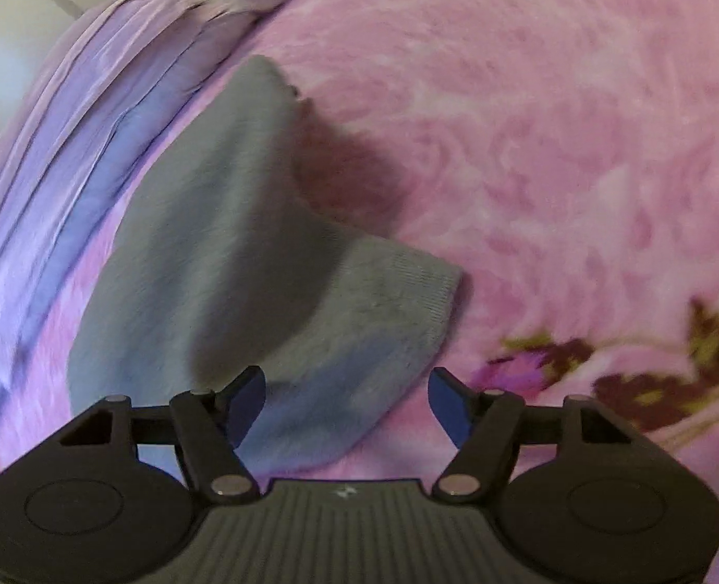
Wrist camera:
Which is farther away in this picture, the spot at pixel (338, 169) or the spot at pixel (395, 376)?
Answer: spot at pixel (338, 169)
What's the distance from my viewpoint to the spot at pixel (522, 121)? Measure in m. Roughly is fine. Just the number.
Answer: 0.24
Which is the closer of the two, the spot at pixel (377, 8) or the spot at pixel (563, 482)?
Answer: spot at pixel (563, 482)
